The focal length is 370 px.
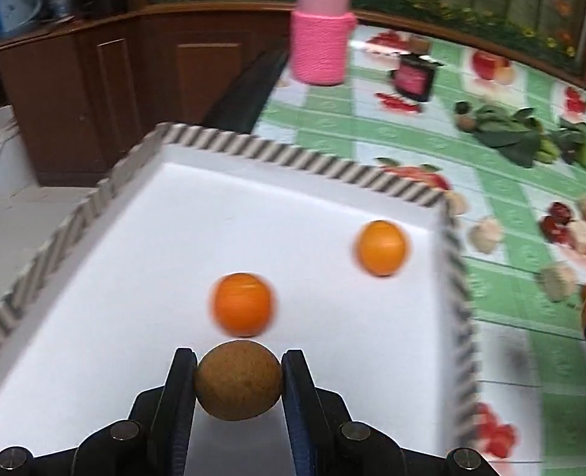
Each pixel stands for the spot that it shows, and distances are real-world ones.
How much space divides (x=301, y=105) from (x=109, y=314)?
1.092ft

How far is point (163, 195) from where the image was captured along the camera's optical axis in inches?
10.10

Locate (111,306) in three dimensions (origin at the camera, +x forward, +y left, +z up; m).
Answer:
(0.185, 0.098, -0.036)

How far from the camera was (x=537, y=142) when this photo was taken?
15.36 inches

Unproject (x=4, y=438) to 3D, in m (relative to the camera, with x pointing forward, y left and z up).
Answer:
(0.117, 0.132, -0.092)

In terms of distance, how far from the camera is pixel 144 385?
158 millimetres

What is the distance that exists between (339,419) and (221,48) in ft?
4.459

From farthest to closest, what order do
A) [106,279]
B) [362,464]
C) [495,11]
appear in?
[495,11]
[106,279]
[362,464]

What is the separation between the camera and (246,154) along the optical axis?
10.88 inches

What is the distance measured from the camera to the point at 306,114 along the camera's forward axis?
41.0 centimetres

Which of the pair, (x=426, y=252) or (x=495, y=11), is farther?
(x=495, y=11)

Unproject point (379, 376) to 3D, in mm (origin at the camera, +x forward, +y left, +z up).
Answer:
(182, -47, -71)

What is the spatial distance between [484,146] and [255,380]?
0.428 m

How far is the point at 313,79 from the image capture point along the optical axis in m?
0.476

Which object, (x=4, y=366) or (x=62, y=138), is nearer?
(x=4, y=366)

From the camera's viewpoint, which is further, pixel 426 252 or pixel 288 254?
pixel 426 252

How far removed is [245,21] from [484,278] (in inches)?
47.37

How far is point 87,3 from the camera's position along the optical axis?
3.302 feet

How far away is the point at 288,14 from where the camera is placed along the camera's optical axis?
43.26 inches

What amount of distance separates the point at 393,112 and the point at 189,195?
29.9 centimetres

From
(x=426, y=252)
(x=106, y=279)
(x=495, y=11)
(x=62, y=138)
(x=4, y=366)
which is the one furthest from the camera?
(x=62, y=138)

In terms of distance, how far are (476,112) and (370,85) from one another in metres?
0.162

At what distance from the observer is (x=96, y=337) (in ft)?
0.554
